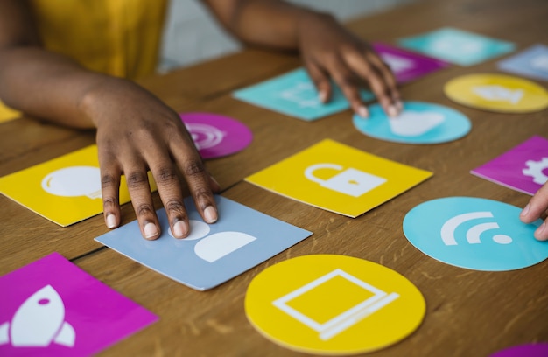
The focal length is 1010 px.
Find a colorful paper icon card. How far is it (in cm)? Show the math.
Location: (207, 245)
Edges: (99, 241), (311, 233)
Span in pixels = sqrt((311 - 99)^2 + (241 - 233)^2) = 212 px
True span: about 18.1 cm
Depth = focal length * true span / span in pixels = 1010 * 18.1 / 212 = 86.2 cm
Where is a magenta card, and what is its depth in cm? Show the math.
Location: (407, 62)
Edges: (373, 47), (447, 66)
Span in pixels = sqrt((447 - 373)^2 + (66 - 47)^2) = 76 px
True span: about 9.8 cm
Depth = focal length * true span / span in pixels = 1010 * 9.8 / 76 = 130.2 cm
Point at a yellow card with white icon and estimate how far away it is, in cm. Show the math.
Location: (338, 178)
Edges: (249, 176), (429, 176)
Span in pixels = 429 - 249 = 180 px
True span: about 17.4 cm
Depth = focal length * true span / span in pixels = 1010 * 17.4 / 180 = 97.6 cm
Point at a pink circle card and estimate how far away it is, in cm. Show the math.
Location: (216, 134)
Edges: (181, 119), (250, 143)
Span in pixels = sqrt((250 - 181)^2 + (143 - 119)^2) = 73 px
True span: about 7.7 cm
Depth = focal length * true span / span in pixels = 1010 * 7.7 / 73 = 106.5 cm
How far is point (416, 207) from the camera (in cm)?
92.8
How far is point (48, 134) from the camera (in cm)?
107.1
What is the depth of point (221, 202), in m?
0.934
